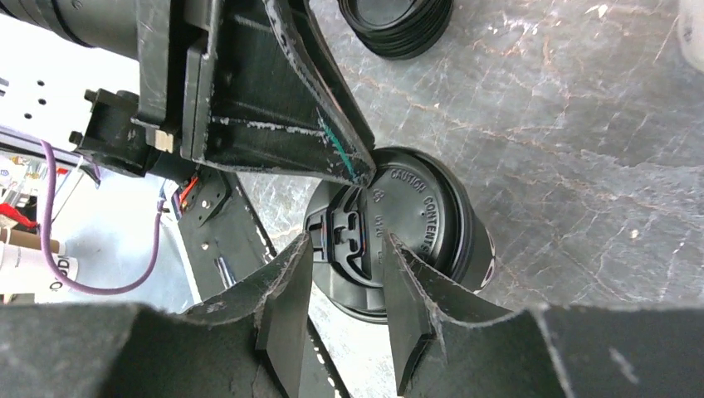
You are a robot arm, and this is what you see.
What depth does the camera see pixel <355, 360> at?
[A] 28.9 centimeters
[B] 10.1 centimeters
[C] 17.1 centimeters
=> A
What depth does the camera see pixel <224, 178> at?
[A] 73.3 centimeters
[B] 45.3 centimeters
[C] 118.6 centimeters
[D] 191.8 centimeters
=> B
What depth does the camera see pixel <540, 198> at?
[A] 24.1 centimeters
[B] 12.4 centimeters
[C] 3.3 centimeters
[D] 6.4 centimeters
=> A
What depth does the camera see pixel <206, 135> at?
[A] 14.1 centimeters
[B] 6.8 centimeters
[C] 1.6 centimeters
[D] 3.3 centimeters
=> A
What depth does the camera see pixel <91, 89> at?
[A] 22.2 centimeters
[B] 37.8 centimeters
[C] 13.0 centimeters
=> B
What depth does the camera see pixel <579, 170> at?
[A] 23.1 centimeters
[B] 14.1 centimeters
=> A
